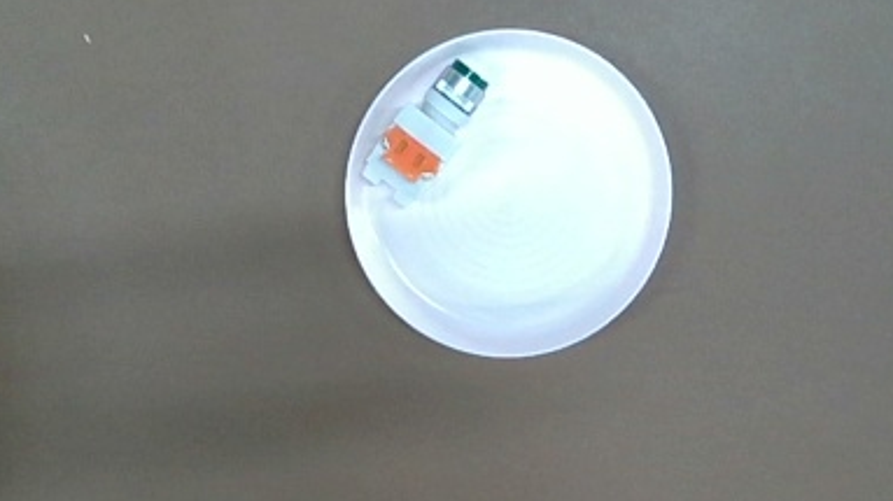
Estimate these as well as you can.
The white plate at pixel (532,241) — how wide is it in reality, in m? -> It's about 0.184m across.
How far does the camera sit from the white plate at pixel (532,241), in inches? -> Its depth is about 20.8in.
